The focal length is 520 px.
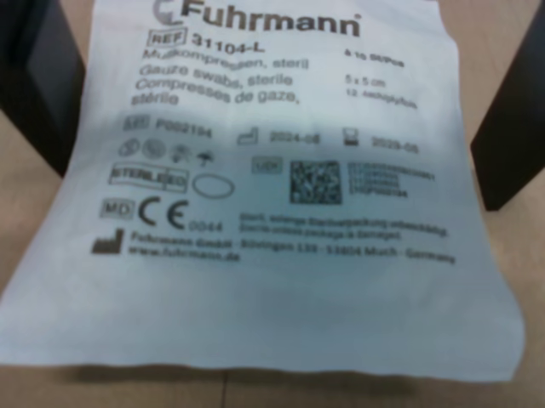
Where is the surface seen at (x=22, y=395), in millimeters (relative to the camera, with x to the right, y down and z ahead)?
(-42, 32, 89)

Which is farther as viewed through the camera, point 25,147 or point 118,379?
point 25,147

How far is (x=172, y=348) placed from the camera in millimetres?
80

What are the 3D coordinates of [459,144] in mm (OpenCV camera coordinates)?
(35, -11, 101)

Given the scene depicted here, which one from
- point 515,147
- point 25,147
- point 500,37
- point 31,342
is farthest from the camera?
point 500,37

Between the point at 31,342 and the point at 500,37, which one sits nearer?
the point at 31,342

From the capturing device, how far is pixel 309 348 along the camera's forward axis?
8.1 cm

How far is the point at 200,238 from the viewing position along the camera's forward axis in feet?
0.283

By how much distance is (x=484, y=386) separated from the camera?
0.094 meters

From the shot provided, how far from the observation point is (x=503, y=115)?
10.2cm

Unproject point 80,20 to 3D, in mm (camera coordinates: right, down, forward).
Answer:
(-55, -52, 150)

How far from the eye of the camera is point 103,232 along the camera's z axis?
85 millimetres

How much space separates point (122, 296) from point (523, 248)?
0.082 m

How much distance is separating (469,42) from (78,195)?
0.120m

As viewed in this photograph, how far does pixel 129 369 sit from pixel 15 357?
0.068ft

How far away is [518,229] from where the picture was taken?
11.5cm

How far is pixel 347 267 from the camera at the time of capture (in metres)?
0.086

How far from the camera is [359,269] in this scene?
0.085m

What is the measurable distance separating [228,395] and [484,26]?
0.131m

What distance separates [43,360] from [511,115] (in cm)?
9.0

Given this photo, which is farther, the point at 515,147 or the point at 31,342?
the point at 515,147

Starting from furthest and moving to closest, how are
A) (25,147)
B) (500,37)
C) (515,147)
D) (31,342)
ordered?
(500,37) → (25,147) → (515,147) → (31,342)
